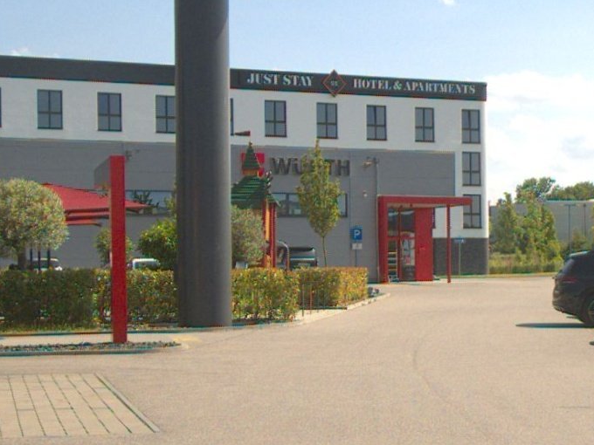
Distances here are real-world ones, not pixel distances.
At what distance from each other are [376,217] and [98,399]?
5767 centimetres

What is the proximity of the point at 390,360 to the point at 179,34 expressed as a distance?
1159 cm

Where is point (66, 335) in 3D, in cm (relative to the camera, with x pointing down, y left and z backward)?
(220, 467, -2918)

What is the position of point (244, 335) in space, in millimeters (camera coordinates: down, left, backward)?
(2218, 1077, -29127)

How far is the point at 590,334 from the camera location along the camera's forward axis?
29254 millimetres

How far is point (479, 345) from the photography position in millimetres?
25920

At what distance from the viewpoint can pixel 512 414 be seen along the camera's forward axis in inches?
584

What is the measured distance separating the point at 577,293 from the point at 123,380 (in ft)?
51.8

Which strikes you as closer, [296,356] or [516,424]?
[516,424]

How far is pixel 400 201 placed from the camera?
7398cm

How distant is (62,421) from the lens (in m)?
14.6

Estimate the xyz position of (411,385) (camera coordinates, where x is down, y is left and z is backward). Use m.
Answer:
(2.02, -1.49, -18.25)

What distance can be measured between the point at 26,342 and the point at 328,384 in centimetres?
1066

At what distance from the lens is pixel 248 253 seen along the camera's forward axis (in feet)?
133

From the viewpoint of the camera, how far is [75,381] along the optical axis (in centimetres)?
1945

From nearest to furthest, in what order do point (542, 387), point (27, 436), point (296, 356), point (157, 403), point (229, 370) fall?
point (27, 436) < point (157, 403) < point (542, 387) < point (229, 370) < point (296, 356)

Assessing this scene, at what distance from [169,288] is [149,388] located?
49.2 feet

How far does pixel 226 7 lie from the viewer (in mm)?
31728

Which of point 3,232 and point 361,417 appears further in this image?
point 3,232

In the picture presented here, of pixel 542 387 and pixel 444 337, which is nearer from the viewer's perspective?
pixel 542 387

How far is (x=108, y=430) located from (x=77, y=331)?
53.2 ft

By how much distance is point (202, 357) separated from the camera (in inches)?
925

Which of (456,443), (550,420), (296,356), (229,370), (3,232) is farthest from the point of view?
(3,232)
